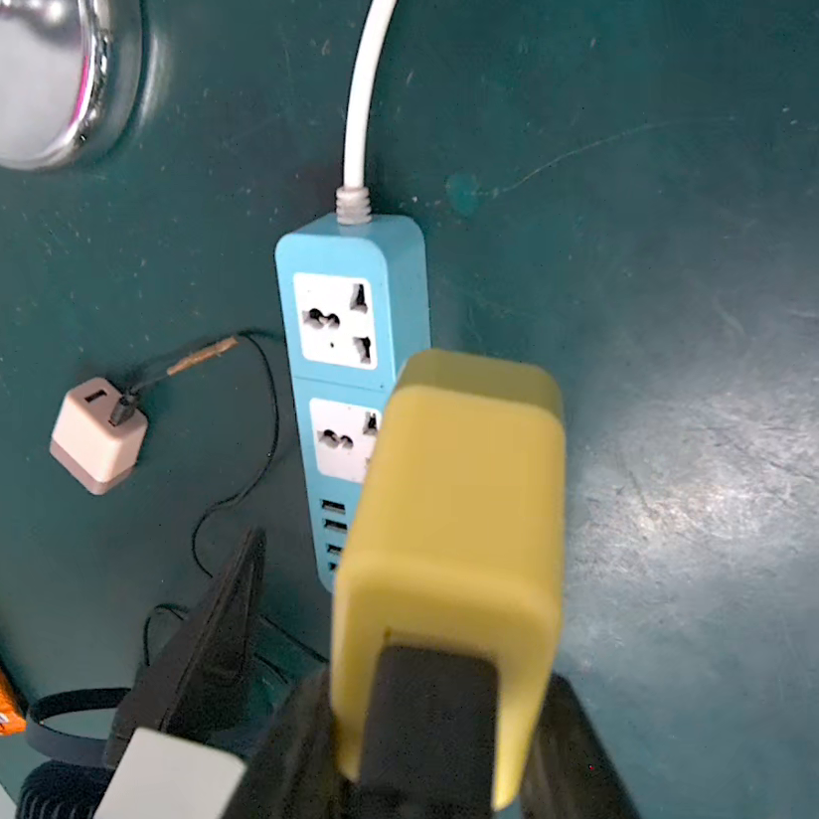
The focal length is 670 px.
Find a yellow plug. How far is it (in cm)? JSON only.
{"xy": [449, 579], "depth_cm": 7.3}
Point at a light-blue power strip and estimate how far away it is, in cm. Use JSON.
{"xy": [350, 272], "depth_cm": 24.4}
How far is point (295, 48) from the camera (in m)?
0.263
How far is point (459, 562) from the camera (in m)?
0.074
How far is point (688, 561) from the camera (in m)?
0.260
